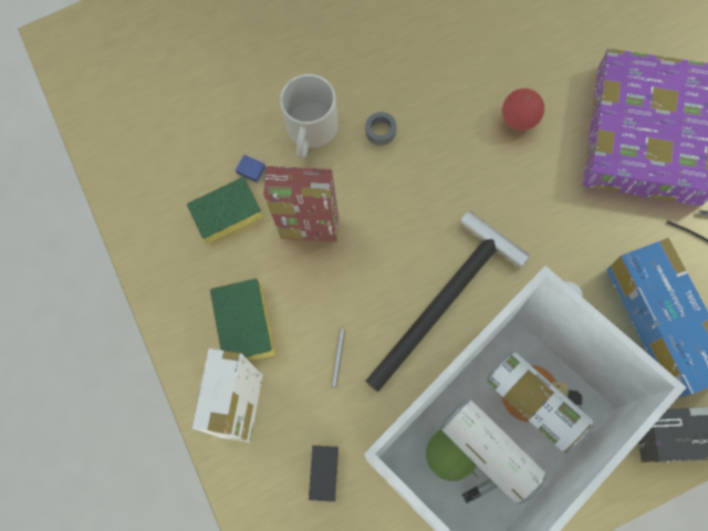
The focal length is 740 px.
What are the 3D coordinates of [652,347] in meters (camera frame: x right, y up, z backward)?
(0.410, -0.114, -1.034)

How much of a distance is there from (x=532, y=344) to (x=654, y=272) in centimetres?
18.9

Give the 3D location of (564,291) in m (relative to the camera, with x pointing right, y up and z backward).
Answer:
(0.242, -0.030, -0.860)

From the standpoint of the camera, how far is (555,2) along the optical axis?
122.5cm

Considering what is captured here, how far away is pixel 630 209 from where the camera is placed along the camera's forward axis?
3.668 feet

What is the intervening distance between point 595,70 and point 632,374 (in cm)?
53.1

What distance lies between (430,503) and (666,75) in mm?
713

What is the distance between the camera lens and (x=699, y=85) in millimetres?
1112

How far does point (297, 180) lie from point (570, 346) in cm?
41.9

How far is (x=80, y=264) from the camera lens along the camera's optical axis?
6.970 ft

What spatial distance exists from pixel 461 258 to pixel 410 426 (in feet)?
0.844

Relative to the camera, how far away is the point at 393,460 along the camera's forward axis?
102.1 centimetres

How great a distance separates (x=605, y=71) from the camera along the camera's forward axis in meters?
1.124

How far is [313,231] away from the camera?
3.540ft

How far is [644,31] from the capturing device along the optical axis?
120.4cm

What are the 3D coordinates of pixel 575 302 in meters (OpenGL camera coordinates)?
(0.254, -0.043, -0.859)

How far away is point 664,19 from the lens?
3.968ft

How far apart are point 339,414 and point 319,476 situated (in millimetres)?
92
